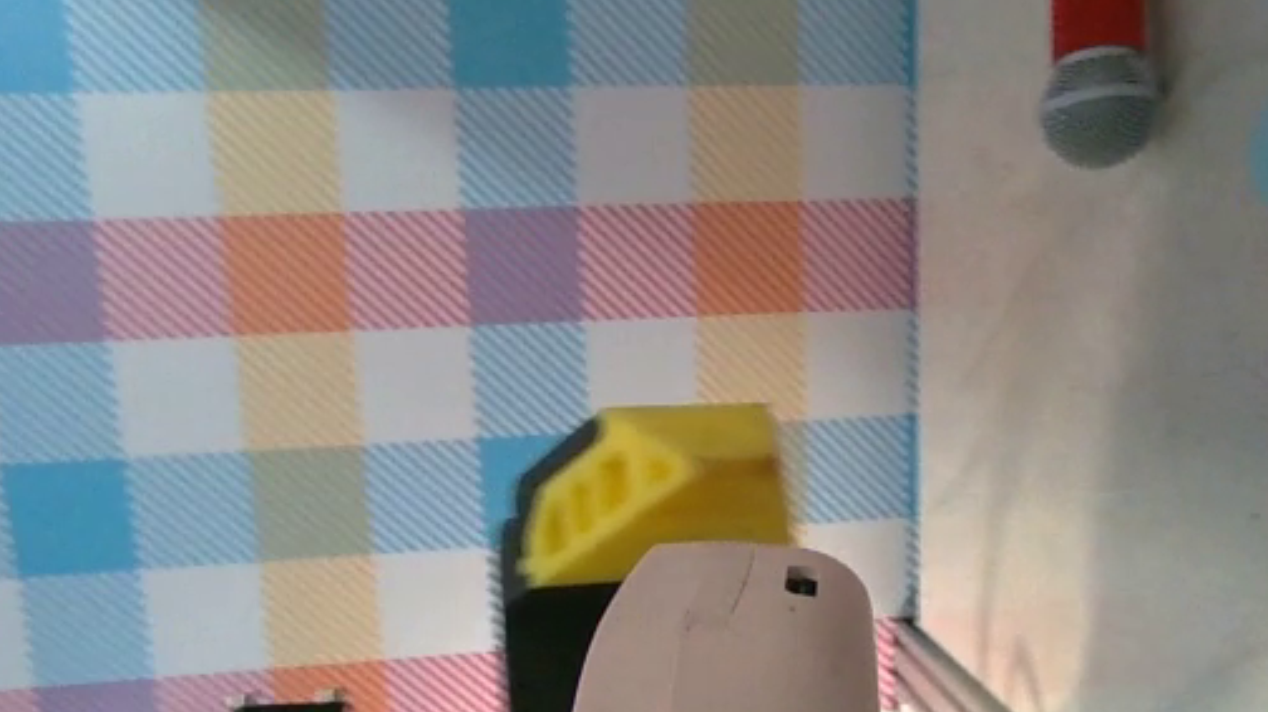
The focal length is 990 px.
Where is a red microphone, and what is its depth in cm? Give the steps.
Position in the image: (1100, 101)
Edges: (1052, 8), (1145, 8)
Size in the image = 1145 - 1052 = 93 px
Physical size ≈ 3.8 cm
Distance = focal length * physical size / size in the image = 990 * 3.8 / 93 = 40.5 cm
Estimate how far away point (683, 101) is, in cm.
75.3
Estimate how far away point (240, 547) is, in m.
0.760
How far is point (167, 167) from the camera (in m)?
0.710
